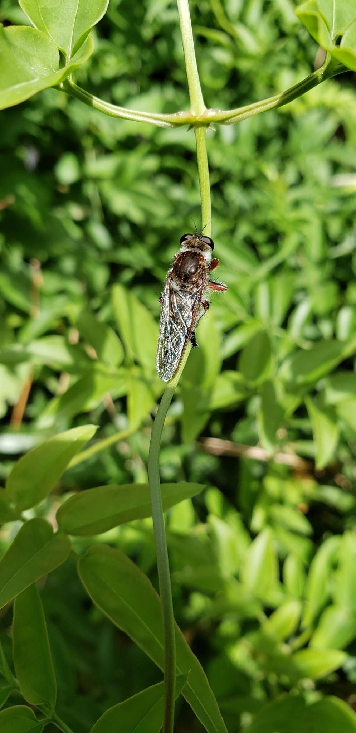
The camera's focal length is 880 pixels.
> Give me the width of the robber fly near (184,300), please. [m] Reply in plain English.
The estimated width of the robber fly near (184,300) is 0.008 m.
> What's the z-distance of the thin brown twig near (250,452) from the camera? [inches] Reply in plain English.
From the viewpoint of this photo, the thin brown twig near (250,452) is 10.4 in away.
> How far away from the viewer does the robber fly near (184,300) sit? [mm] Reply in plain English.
The depth of the robber fly near (184,300) is 157 mm.
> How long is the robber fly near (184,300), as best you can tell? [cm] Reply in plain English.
A ruler laid along the robber fly near (184,300) would read about 2.7 cm.
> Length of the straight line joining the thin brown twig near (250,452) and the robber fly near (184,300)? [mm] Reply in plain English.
Measured point to point, the thin brown twig near (250,452) and the robber fly near (184,300) are 116 mm apart.
